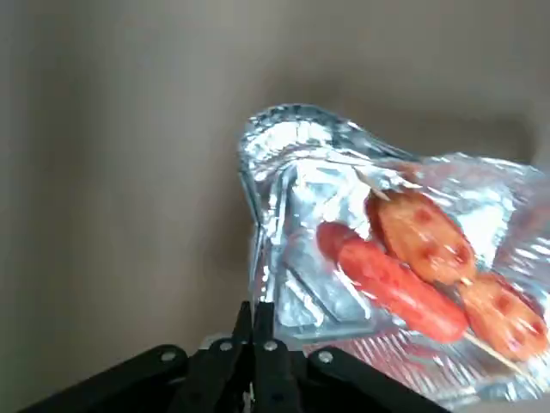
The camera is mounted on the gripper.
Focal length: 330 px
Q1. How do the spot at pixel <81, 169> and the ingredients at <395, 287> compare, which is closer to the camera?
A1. ingredients at <395, 287>

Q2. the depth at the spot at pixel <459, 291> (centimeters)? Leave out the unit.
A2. 17.7

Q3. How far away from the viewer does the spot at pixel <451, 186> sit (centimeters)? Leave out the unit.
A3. 18.3

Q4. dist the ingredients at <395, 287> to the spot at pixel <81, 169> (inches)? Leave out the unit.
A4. 8.1

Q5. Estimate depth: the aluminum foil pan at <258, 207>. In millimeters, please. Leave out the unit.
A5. 166

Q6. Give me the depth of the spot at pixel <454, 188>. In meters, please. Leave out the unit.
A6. 0.183

